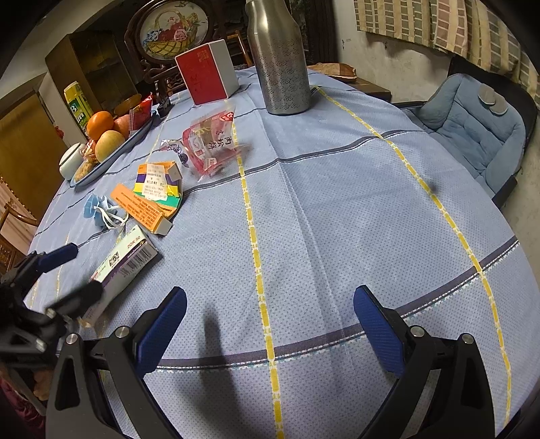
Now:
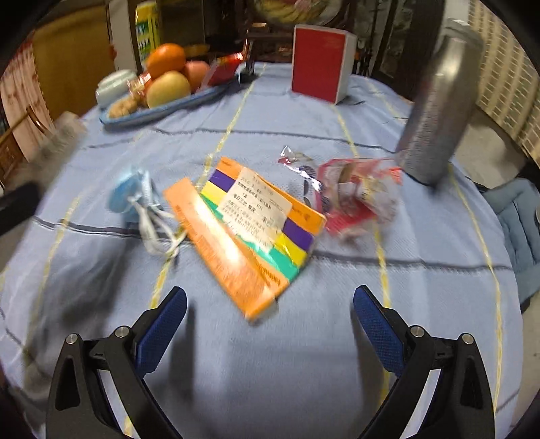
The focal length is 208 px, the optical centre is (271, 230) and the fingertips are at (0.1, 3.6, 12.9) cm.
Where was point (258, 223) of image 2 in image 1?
[159, 188]
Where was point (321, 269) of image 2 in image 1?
[196, 194]
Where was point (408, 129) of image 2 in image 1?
[261, 84]
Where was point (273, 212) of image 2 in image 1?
[162, 177]
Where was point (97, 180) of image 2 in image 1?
[77, 220]
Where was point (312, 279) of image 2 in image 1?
[191, 202]
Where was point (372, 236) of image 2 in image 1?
[236, 162]
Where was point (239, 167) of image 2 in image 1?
[146, 165]
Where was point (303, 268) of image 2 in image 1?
[185, 198]
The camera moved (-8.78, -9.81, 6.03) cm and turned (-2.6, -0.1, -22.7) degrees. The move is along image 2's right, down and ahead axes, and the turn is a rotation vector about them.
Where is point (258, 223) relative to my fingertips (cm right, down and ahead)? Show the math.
Match in image 1: (159, 188)
Lens distortion: too large to triangulate
Depth by eye ~ 14.1 cm
Right of the camera = (x - centre x) * depth / focal length = (258 - 271) * 14.1 / 208 = -0.9 cm
Down from the camera = (y - centre y) * depth / focal length = (223 - 230) * 14.1 / 208 = -0.5 cm
From the fingertips = (right, down, depth) - fingertips = (-0.9, -0.5, 14.1) - (0.1, 3.6, 12.9) = (-1.0, -4.1, 1.2) cm
Between the fingers? no
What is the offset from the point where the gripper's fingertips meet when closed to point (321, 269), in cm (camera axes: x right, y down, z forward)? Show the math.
Match in image 1: (196, 194)
Lens distortion: small
With the camera's turn undone = (196, 194) rotated by (2.6, 0.1, 22.7) degrees = (217, 158)
Shift in y = 158 - 269 = -111 px
Pixels from centre = 158 - 230 = -72 px
Depth = (focal length * move down - pixels from centre * move ahead) / shift = (208 * (-9.81) - (-72) * 6.03) / (-111) = (-2040.48 - (-434.16)) / (-111) = -1606.32 / (-111) = 14.5 cm
Right of the camera ~ 3.6 cm
Down from the camera ~ 2.9 cm
From the fingertips = (right, down, depth) - fingertips = (3.6, 2.9, 14.5) - (0.1, 3.6, 12.9) = (3.5, -0.7, 1.6) cm
Between the fingers? no
